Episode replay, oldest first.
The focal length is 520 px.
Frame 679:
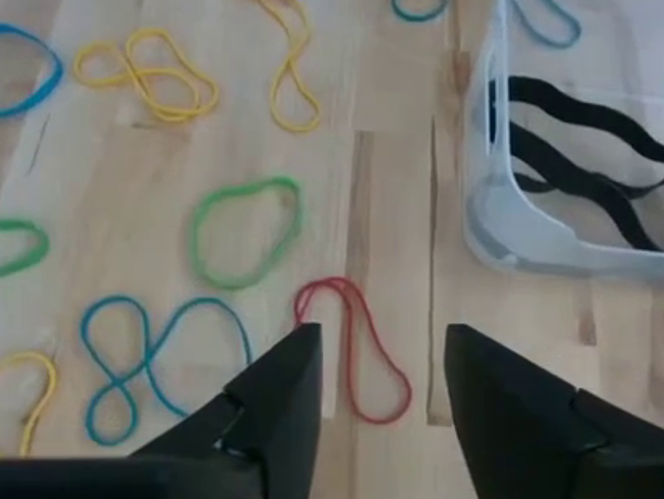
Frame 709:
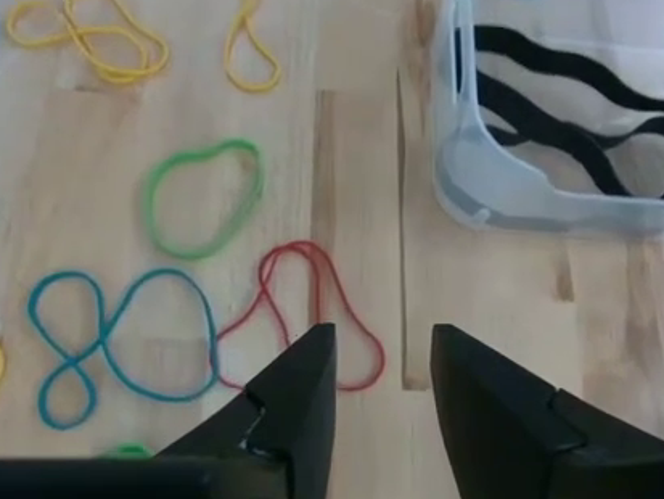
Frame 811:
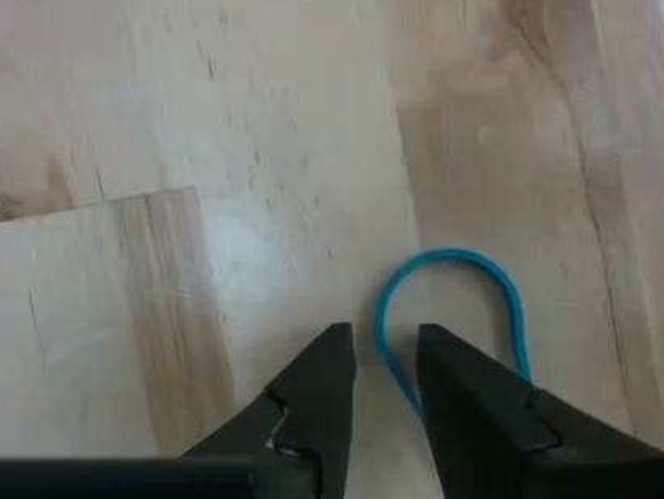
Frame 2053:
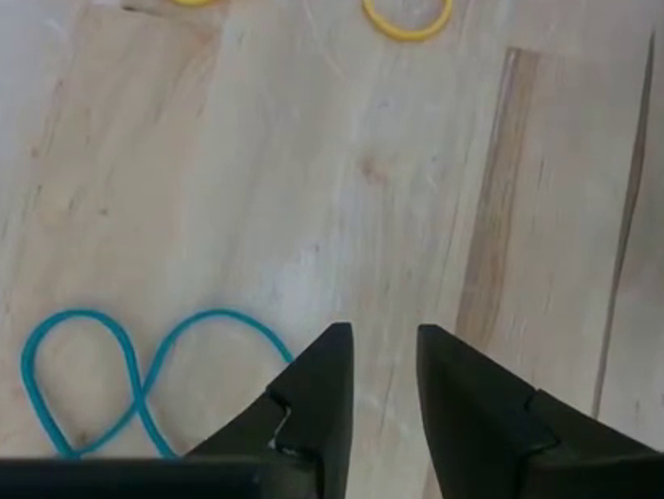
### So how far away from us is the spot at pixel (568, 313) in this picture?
15.2 cm.

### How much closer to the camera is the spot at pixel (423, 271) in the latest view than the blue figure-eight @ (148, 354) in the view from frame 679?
9.1 cm.

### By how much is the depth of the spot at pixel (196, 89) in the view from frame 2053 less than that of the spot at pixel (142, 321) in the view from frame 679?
8.8 cm.

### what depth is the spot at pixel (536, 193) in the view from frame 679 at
28.7 cm.

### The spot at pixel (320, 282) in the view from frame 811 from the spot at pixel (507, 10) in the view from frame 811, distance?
6.0 cm.

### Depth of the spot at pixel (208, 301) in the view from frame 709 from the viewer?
23.9 cm.

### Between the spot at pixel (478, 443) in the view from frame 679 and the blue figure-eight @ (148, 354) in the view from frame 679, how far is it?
19.3 cm.

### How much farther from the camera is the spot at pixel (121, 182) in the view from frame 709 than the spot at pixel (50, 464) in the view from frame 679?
22.0 cm.

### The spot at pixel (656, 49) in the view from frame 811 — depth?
9.3 cm.

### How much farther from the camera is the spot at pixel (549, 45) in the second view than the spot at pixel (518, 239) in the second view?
4.0 cm.

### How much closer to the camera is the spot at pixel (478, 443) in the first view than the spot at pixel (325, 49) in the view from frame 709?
19.9 cm.

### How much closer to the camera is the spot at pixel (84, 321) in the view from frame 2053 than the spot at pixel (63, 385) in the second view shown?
6.7 cm.

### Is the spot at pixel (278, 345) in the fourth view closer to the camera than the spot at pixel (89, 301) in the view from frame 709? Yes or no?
Yes.

